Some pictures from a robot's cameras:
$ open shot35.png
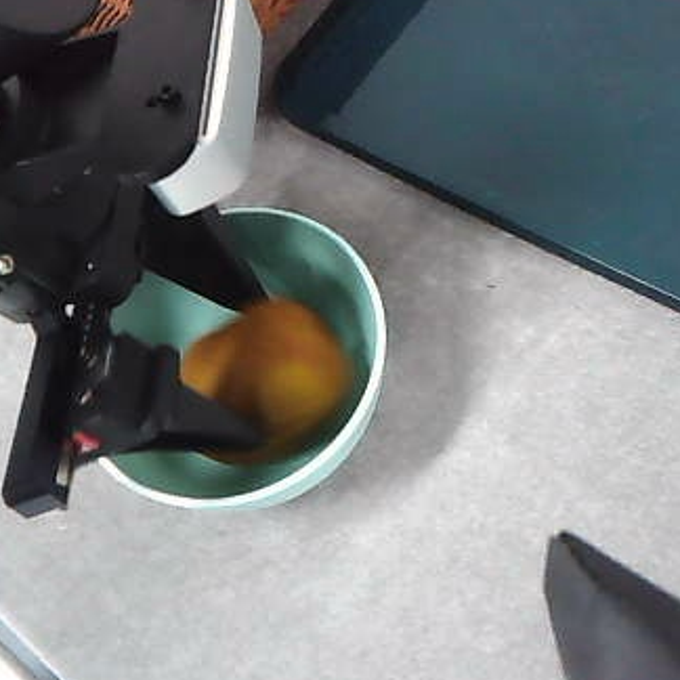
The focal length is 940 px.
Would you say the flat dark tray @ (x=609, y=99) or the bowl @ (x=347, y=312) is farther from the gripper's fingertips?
flat dark tray

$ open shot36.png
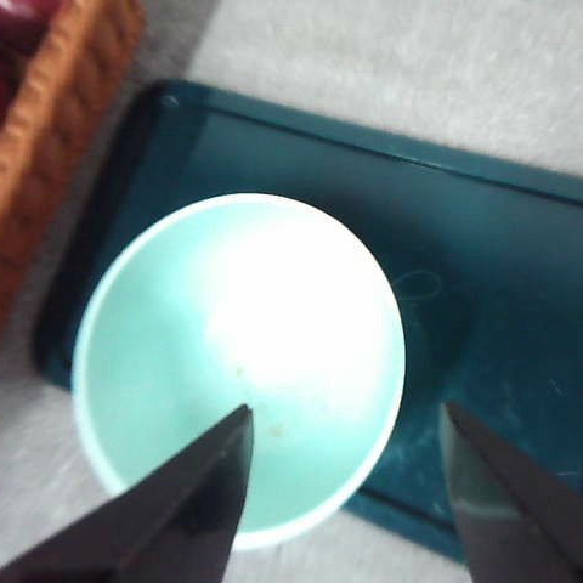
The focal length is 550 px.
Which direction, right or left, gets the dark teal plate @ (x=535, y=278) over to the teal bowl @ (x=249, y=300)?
left

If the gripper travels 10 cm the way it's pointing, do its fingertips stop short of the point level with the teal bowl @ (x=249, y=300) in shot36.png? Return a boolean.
true

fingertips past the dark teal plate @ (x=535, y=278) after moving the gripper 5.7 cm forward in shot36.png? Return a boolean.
false

